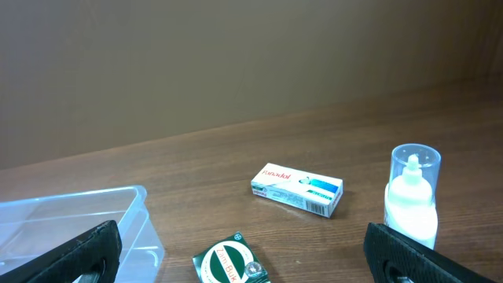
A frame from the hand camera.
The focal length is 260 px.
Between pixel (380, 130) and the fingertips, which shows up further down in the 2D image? the fingertips
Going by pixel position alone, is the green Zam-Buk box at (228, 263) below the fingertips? yes
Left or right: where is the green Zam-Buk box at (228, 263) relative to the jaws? left
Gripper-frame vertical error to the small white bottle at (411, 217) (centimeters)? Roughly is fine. 5 down
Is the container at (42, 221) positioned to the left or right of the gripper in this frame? left
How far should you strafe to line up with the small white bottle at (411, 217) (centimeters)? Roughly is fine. 12 to the right
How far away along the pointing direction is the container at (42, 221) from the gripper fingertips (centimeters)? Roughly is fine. 20
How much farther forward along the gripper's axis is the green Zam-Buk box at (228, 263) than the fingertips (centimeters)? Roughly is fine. 11
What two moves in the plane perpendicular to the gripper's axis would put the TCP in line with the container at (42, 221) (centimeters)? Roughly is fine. 29 to the left and 18 down
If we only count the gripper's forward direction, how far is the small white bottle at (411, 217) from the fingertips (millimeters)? 72
